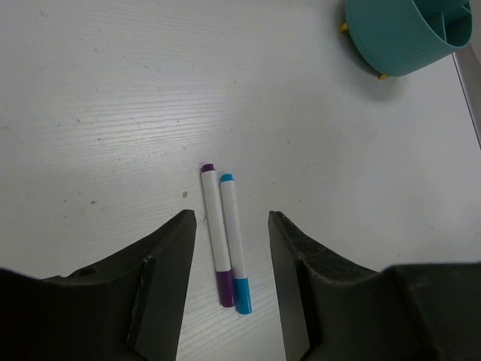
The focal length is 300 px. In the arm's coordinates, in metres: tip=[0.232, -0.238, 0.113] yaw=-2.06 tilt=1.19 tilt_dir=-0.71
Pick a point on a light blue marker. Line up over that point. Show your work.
Light blue marker: at (228, 188)
Spot straight below the gripper: (174, 232)
Error right in the image ≈ 0.044 m
Error up in the image ≈ 0.039 m
Image right, in the arm's axes = (cos(yaw), sin(yaw)) = (cos(-2.06), sin(-2.06)) = (-0.470, -0.883)
Image up, in the arm's axes = (-sin(yaw), cos(yaw)) = (0.883, -0.470)
Move = error right × image right + error up × image up = 0.044 × (-0.470, -0.883) + 0.039 × (0.883, -0.470) = (0.014, -0.057) m
Goal = tip + move = (0.232, -0.238) + (0.014, -0.057) = (0.246, -0.295) m
Distance to move = √(0.014² + (-0.057)²) = 0.059 m
Lined up to begin with (within 0.02 m)? 0.059 ≥ 0.02, so no
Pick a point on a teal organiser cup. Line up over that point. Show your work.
Teal organiser cup: at (400, 35)
Spot straight below the gripper: (174, 232)
Error right in the image ≈ 0.229 m
Error up in the image ≈ 0.224 m
Image right, in the arm's axes = (cos(yaw), sin(yaw)) = (cos(-2.06), sin(-2.06)) = (-0.470, -0.883)
Image up, in the arm's axes = (-sin(yaw), cos(yaw)) = (0.883, -0.470)
Move = error right × image right + error up × image up = 0.229 × (-0.470, -0.883) + 0.224 × (0.883, -0.470) = (0.090, -0.307) m
Goal = tip + move = (0.232, -0.238) + (0.090, -0.307) = (0.322, -0.545) m
Distance to move = √(0.090² + (-0.307)²) = 0.320 m
Lined up to begin with (within 0.02 m)? 0.320 ≥ 0.02, so no
